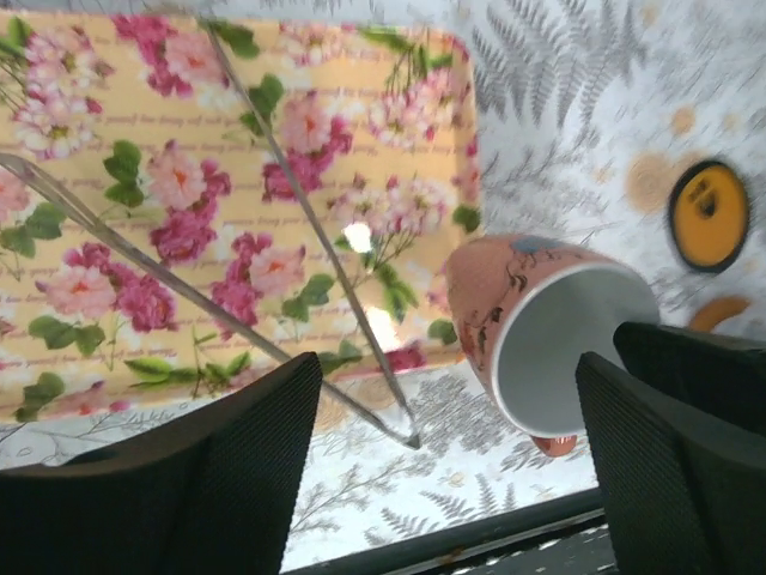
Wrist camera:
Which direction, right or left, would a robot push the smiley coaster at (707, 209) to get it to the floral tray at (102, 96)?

Left

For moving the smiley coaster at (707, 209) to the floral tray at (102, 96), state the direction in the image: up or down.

Up

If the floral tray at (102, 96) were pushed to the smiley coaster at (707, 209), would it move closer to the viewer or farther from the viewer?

Farther

